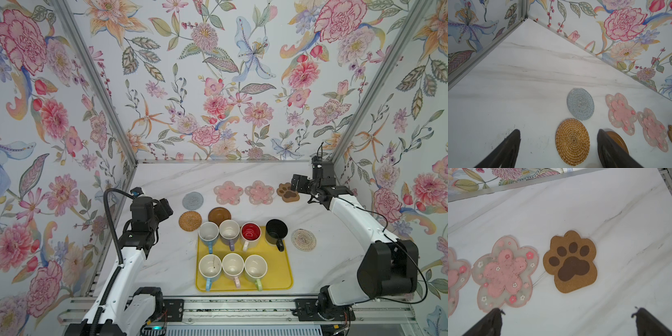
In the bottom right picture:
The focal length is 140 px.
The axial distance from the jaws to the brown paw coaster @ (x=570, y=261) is 17.9 centimeters.
